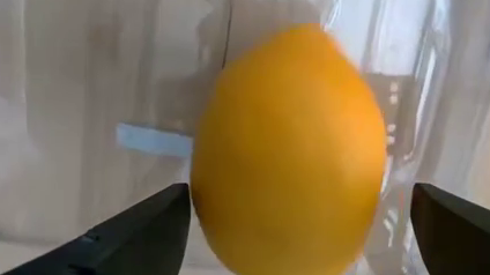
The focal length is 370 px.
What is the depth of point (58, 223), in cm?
16.1
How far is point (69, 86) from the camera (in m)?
0.147
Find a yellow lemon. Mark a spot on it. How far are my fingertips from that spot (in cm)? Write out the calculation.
Where the fingertips would meet: at (304, 202), depth ~ 10.9 cm
Yellow lemon: at (289, 156), depth ~ 9.7 cm
Forward = object depth - fingertip depth = 9.7 - 10.9 = -1.2 cm
Right of the fingertips ~ -0.5 cm
Down from the fingertips ~ -1.4 cm
Total distance = sqrt(forward**2 + right**2 + down**2) = sqrt((-1.2)**2 + (-0.5)**2 + (-1.4)**2) = 1.9 cm
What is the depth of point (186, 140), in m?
0.150
